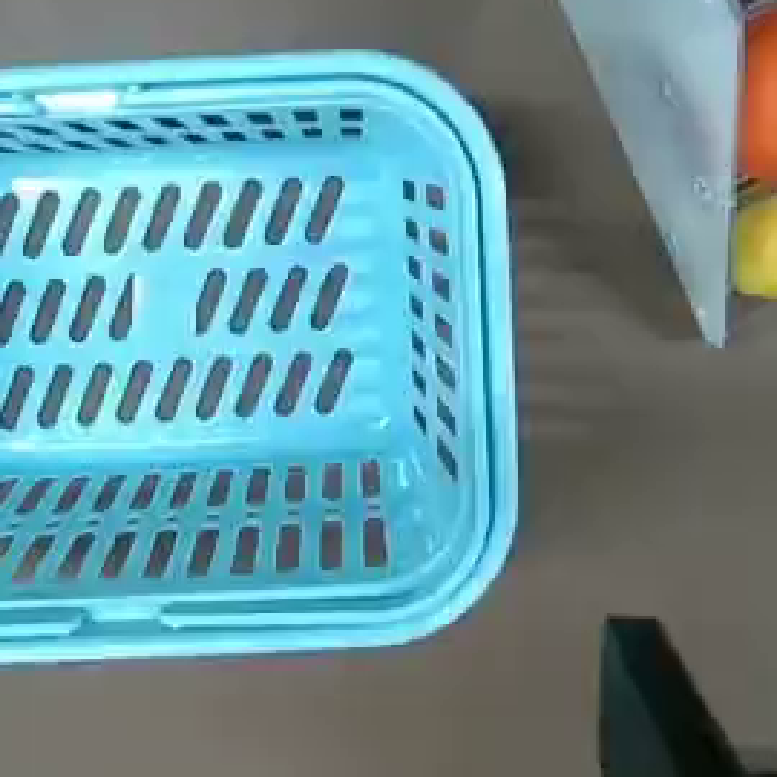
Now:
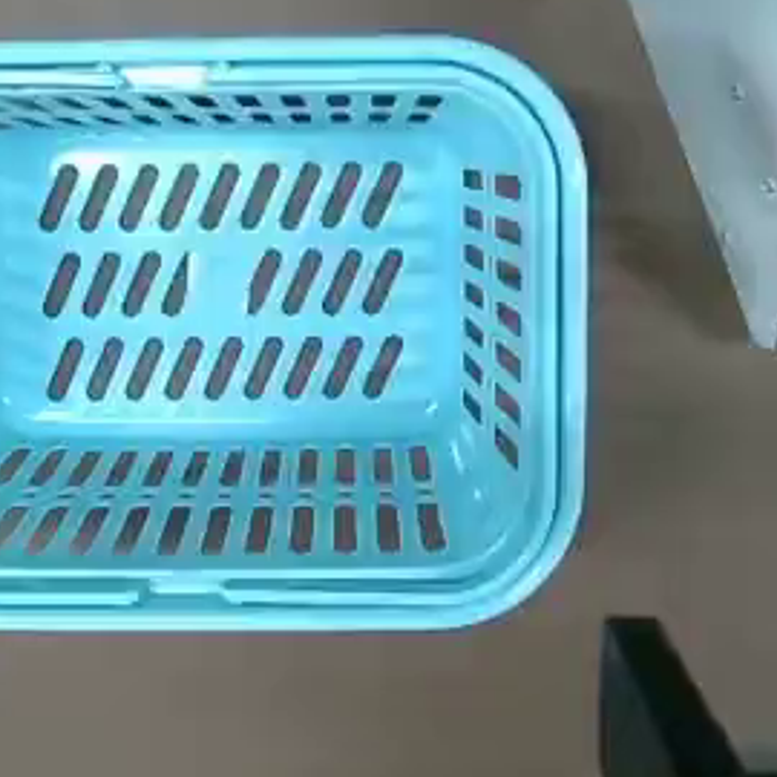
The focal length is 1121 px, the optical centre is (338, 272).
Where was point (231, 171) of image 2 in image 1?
[172, 192]
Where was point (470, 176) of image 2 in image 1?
[407, 188]
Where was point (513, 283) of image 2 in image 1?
[444, 293]
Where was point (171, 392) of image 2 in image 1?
[122, 416]
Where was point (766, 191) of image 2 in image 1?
[699, 190]
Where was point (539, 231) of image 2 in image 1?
[462, 240]
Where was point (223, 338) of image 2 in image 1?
[172, 359]
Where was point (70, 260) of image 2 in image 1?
[15, 288]
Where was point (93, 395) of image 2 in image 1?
[44, 422]
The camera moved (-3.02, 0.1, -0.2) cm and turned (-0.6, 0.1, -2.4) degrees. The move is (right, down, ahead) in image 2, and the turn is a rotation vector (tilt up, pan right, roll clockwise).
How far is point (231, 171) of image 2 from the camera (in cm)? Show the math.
Match in image 1: (172, 192)
Lens distortion: small
With the camera's turn undone = (172, 192) rotated by (0.6, -0.1, 2.4) degrees = (174, 173)
Disparity in x = 174 − 231 = -57 px
Pixels from centre = 174 − 338 = -164 px
Depth = (focal length × move right − pixels from centre × move ahead) / disparity = (1121 × (-3.02) − (-164) × (-0.2)) / (-57) = (-3385.42 − 32.8) / (-57) = -3418.22 / (-57) = 60.0 cm
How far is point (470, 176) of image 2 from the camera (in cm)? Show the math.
Match in image 1: (407, 188)
Lens distortion: small
With the camera's turn undone = (407, 188) rotated by (0.6, -0.1, 2.4) degrees = (409, 179)
Disparity in x = 409 − 470 = -61 px
Pixels from centre = 409 − 338 = 71 px
Depth = (focal length × move right − pixels from centre × move ahead) / disparity = (1121 × (-3.02) − 71 × (-0.2)) / (-61) = (-3385.42 − (-14.2)) / (-61) = -3371.22 / (-61) = 55.3 cm
